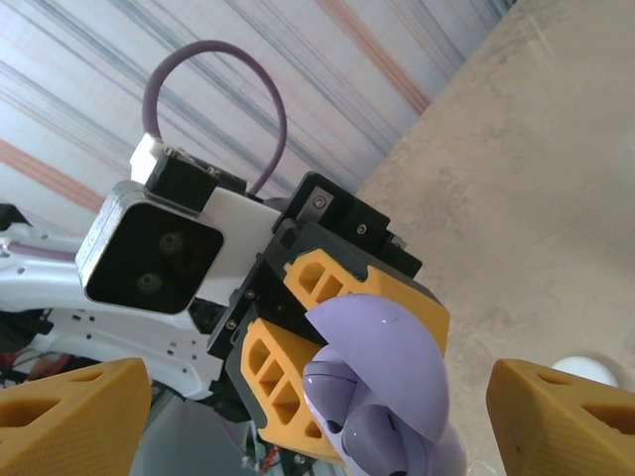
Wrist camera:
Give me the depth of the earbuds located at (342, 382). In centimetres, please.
9.6 cm
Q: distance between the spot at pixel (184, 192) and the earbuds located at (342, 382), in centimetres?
9.2 cm
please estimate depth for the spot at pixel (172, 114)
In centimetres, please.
65.8 cm
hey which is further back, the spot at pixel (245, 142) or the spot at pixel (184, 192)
the spot at pixel (245, 142)
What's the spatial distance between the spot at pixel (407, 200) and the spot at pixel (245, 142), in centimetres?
31.3 cm
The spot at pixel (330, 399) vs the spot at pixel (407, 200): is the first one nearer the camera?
yep
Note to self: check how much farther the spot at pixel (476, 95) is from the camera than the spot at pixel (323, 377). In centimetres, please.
52.9 cm
